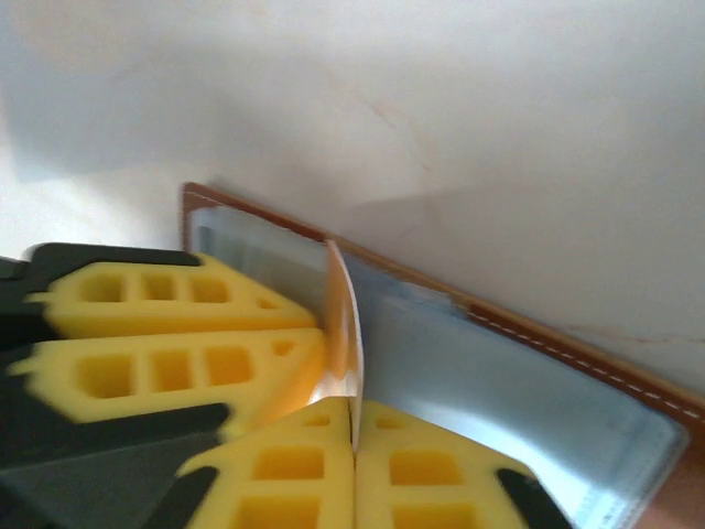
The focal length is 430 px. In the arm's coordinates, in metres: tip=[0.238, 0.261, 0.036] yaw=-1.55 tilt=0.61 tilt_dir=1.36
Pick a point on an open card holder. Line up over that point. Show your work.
Open card holder: pixel (496, 369)
Going straight down, the gripper lands at: (405, 372)
Gap right in the picture ~ 0.022 m
Gap up in the picture ~ 0.009 m
Picture right, in the arm's axes = (cos(yaw), sin(yaw)) = (cos(-1.55), sin(-1.55)) = (0.021, -1.000)
Picture up, in the arm's axes = (-sin(yaw), cos(yaw)) = (1.000, 0.021)
Move = gap right * picture right + gap up * picture up = 0.022 * (0.021, -1.000) + 0.009 * (1.000, 0.021) = (0.009, -0.022) m
Target = tip + move = (0.238, 0.261) + (0.009, -0.022) = (0.247, 0.239) m
Distance to move = sqrt(0.009**2 + (-0.022)**2) = 0.024 m
Lined up before the move (within 0.02 m)? 0.024 >= 0.02, so no
